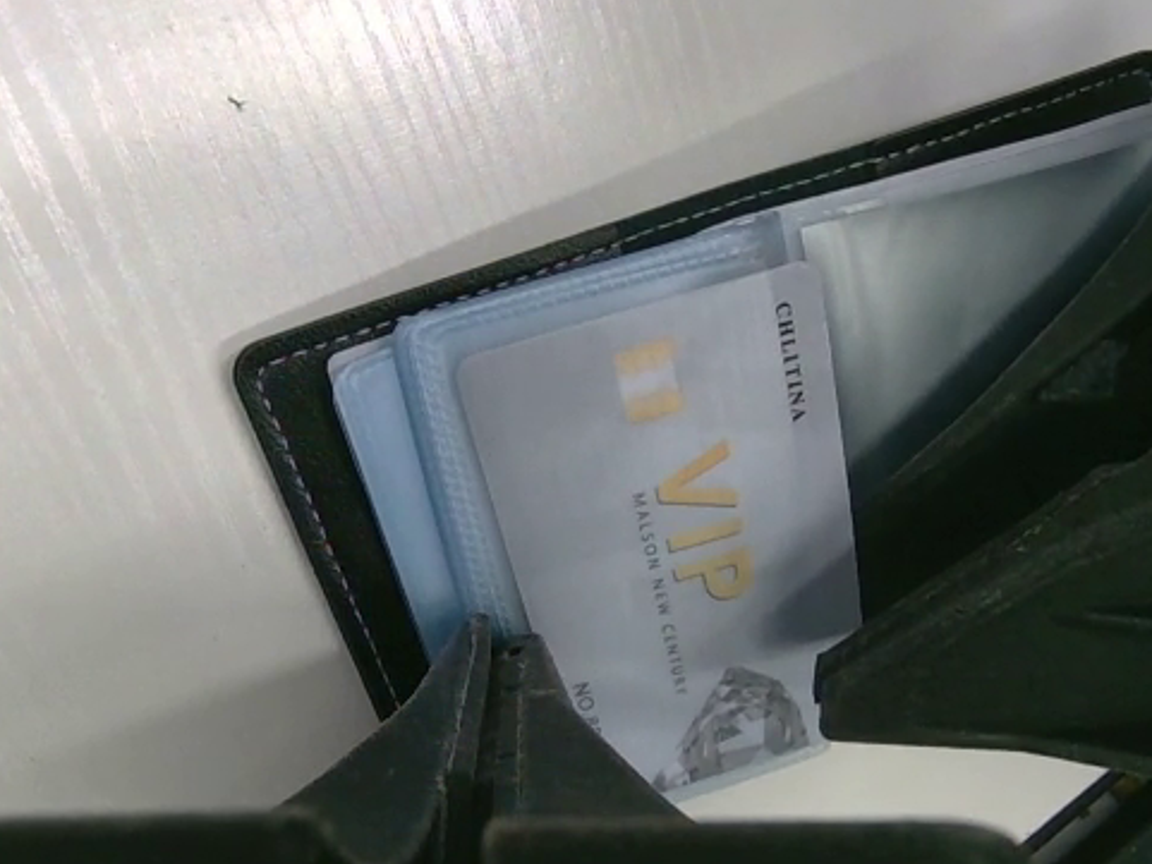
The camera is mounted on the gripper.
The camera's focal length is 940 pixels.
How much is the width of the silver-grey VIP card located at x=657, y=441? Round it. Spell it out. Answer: five centimetres
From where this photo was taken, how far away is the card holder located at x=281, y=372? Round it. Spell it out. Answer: thirteen centimetres
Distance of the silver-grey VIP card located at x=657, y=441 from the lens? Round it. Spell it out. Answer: fourteen centimetres
